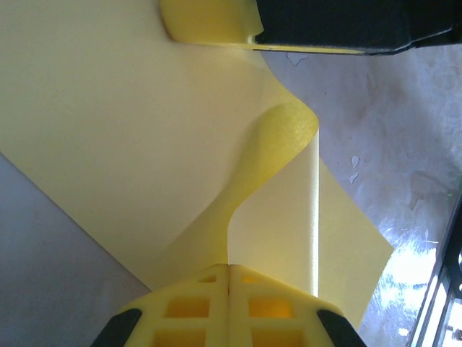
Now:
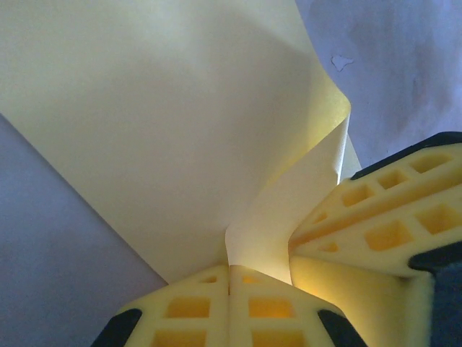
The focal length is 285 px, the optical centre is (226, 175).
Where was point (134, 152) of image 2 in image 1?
[108, 131]
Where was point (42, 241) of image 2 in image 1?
[25, 210]
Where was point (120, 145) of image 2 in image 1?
[95, 125]
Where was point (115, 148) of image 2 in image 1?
[90, 127]
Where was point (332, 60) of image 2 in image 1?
[287, 55]
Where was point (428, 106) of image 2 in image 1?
[384, 98]
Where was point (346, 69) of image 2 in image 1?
[301, 63]
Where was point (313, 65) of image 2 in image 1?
[270, 59]
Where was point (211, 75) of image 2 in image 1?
[175, 66]
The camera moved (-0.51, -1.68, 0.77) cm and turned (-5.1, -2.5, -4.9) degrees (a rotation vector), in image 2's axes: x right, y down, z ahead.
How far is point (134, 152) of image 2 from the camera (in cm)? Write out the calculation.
Match in image 1: (108, 131)
Lens distortion: small
With the camera's turn undone = (108, 131) rotated by (5.1, 2.5, 4.9) degrees = (125, 96)
Shift in y = 96 - 152 = -56 px
Pixels from centre = 96 - 175 = -79 px
Depth = (focal length * move down - pixels from centre * move ahead) / shift = (285 * (-1.68) - (-79) * 0.77) / (-56) = (-478.8 - (-60.83)) / (-56) = -417.97 / (-56) = 7.5 cm
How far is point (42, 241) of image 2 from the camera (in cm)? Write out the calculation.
Match in image 1: (25, 210)
Lens distortion: small
With the camera's turn undone = (25, 210) rotated by (5.1, 2.5, 4.9) degrees = (43, 168)
Shift in y = 168 - 241 = -73 px
Pixels from centre = 168 - 175 = -7 px
Depth = (focal length * move down - pixels from centre * move ahead) / shift = (285 * (-1.68) - (-7) * 0.77) / (-73) = (-478.8 - (-5.39)) / (-73) = -473.41 / (-73) = 6.5 cm
